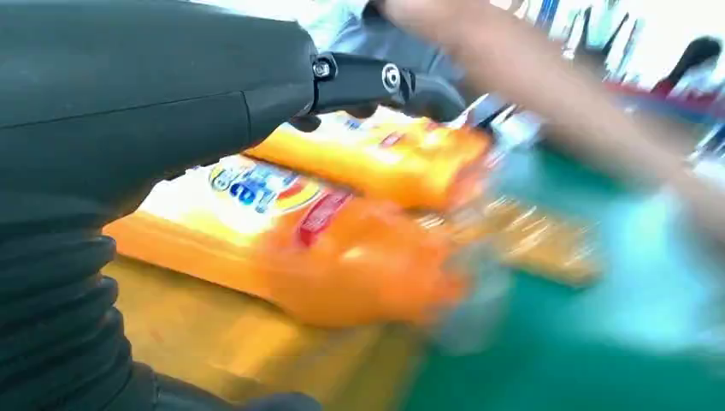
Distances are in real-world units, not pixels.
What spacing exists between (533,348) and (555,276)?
0.340 ft

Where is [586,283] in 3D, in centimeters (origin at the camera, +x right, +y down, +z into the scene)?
(18.3, 6.4, 30.6)

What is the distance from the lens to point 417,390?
18.6cm

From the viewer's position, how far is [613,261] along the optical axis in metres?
0.34

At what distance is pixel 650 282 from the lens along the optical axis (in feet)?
1.06

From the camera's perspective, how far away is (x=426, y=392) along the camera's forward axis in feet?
0.61

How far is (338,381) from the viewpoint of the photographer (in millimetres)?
183

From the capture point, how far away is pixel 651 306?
0.29 m

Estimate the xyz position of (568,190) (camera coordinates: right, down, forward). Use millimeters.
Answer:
(286, -24, 524)

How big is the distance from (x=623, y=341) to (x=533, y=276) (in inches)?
2.96

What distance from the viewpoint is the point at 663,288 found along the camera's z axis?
1.036 ft

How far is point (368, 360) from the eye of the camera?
0.651 ft

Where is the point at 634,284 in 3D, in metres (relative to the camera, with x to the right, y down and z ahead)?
(0.231, 0.067, 0.315)

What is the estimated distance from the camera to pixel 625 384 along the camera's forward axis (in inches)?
8.31
